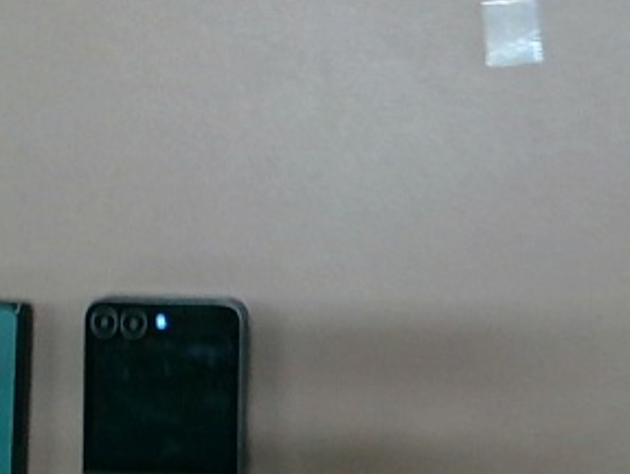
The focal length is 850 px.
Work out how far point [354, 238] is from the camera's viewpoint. 15.3 inches
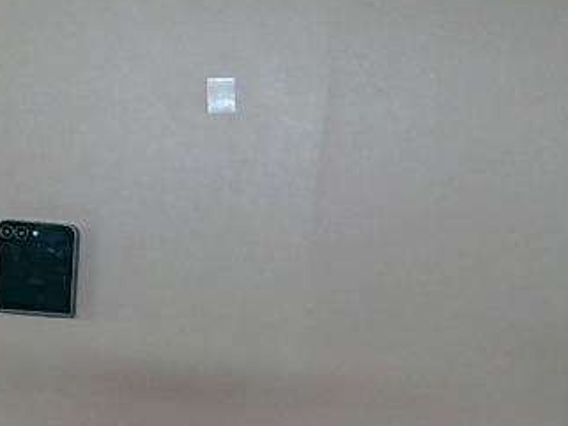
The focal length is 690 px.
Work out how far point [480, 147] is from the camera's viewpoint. 25.1 inches
